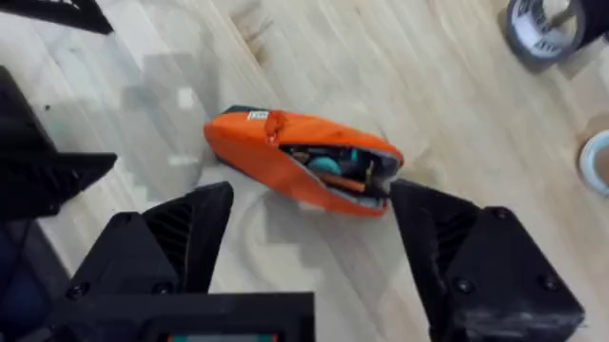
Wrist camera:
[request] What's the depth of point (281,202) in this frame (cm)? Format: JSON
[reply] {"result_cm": 45.6}
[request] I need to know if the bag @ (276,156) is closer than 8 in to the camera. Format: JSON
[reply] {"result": false}
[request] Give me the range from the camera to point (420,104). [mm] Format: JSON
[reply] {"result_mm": 452}
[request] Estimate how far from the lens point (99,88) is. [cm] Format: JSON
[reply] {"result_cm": 45.9}
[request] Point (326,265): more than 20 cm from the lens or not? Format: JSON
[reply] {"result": true}
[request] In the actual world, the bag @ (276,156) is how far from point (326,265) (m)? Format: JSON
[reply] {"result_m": 0.178}
